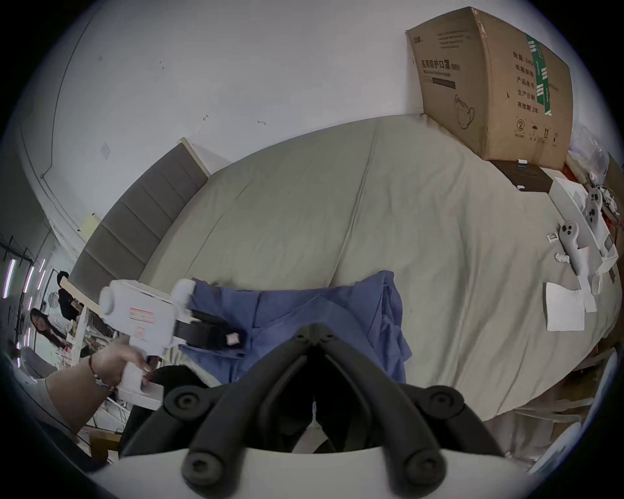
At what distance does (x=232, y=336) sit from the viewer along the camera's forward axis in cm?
25.8

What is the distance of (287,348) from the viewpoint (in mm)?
80

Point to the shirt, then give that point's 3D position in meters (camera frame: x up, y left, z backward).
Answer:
(338,304), at (-0.078, -0.038, -0.253)

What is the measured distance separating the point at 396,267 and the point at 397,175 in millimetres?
276

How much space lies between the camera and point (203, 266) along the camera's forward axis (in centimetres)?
46.9

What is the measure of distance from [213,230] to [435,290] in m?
0.640

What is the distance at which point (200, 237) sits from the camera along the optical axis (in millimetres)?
590

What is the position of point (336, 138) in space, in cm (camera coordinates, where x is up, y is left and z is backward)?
(49.5, -11.0, -72.3)

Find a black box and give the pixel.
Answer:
(519,176)

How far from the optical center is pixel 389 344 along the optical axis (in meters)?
0.199

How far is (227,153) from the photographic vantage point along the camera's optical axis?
107.8 centimetres

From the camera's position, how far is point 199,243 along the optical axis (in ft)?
1.850

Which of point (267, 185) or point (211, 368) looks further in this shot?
point (267, 185)

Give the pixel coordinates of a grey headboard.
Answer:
(135, 219)

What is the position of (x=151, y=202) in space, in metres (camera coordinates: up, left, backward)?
(0.266, 0.902, -0.761)

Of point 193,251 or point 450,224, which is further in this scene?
point 193,251

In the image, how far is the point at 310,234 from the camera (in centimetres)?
39.2

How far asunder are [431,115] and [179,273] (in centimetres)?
128.1

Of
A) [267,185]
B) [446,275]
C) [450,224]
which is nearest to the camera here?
[446,275]

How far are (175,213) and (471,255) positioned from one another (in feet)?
4.319
